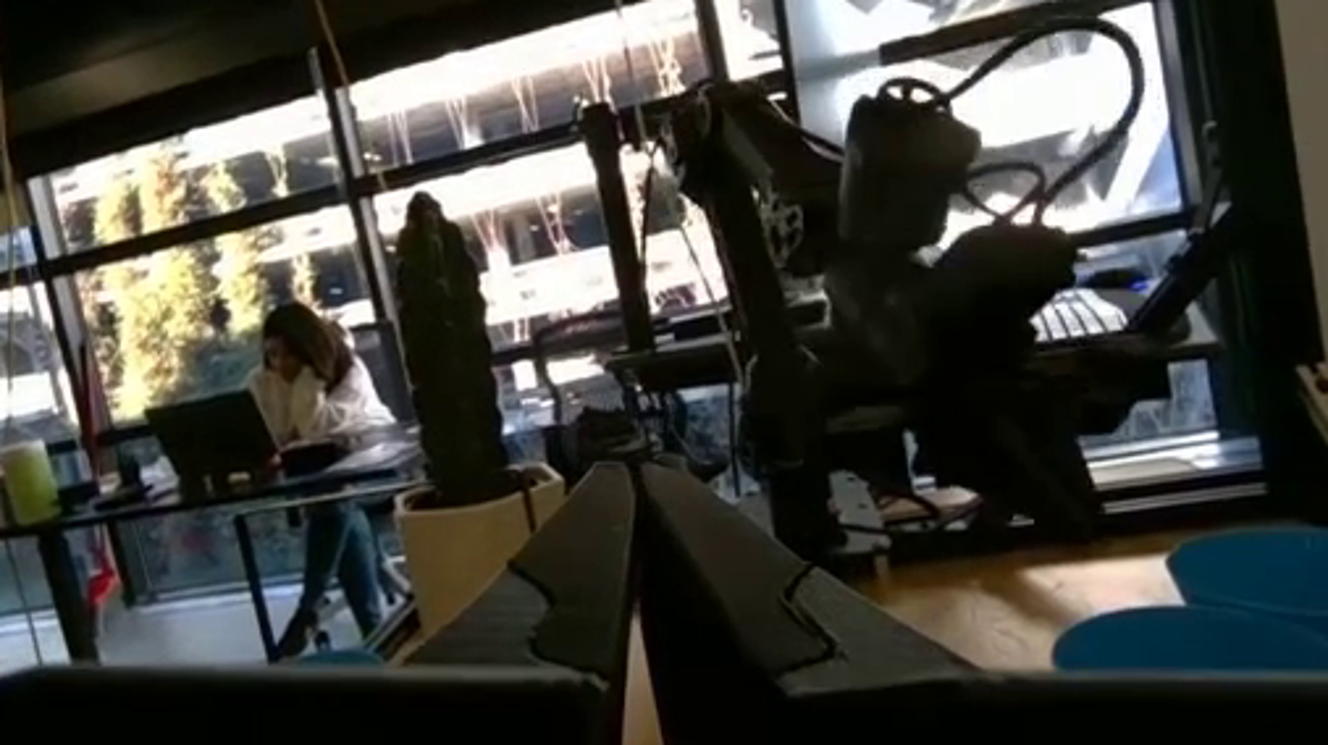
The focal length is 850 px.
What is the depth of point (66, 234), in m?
3.565
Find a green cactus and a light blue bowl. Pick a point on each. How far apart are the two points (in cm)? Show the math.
Green cactus: at (442, 305), depth ≈ 63.0 cm
Light blue bowl: at (1156, 638), depth ≈ 45.0 cm
Offset across the image ≈ 44.8 cm
Depth offset = 63.0 − 45.0 = 18.0 cm
Straight-line distance = √(offset across the image² + depth offset²) = √(44.8² + 18.0²) = 48.3 cm
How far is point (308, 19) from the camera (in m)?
3.140
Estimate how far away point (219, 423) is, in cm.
237.6
